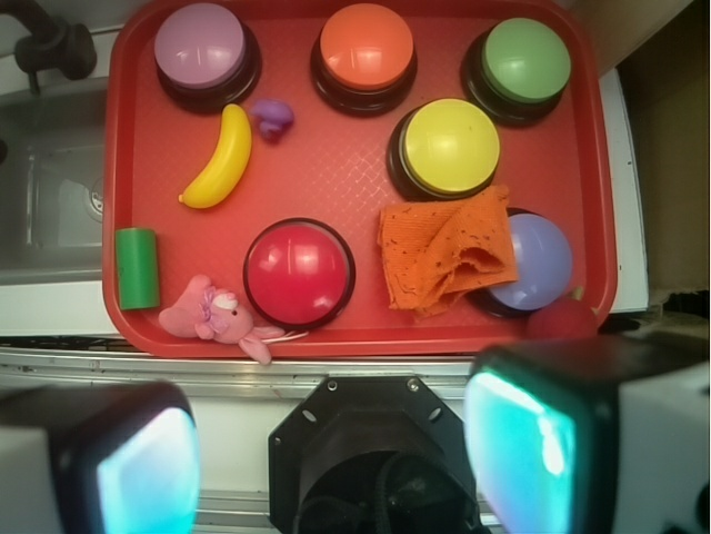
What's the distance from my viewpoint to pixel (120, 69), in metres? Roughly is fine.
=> ~0.28 m
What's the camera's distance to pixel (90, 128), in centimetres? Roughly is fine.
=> ~30 cm
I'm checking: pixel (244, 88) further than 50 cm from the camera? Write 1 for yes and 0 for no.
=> 0
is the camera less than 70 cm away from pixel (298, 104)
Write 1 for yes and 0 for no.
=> 1
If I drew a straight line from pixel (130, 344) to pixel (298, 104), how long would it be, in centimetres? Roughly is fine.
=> ~24 cm
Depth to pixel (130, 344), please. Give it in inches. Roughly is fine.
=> ~12 in
